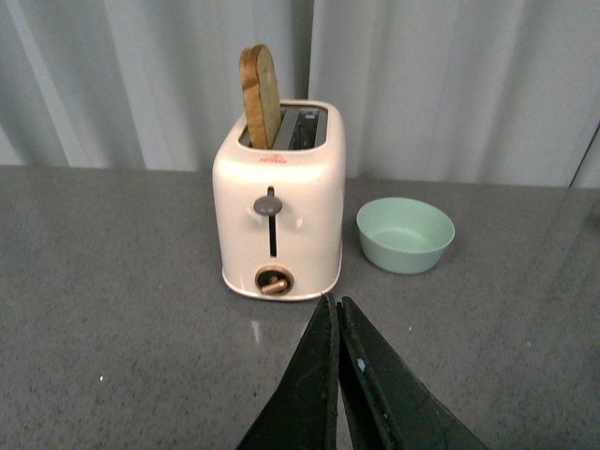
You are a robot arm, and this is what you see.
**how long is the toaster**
I'd put the toaster at 0.179 metres.

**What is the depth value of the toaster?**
Somewhere near 0.322 metres.

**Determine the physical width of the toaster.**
Close to 0.120 metres.

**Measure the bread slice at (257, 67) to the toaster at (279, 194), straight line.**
Just about 0.126 metres.

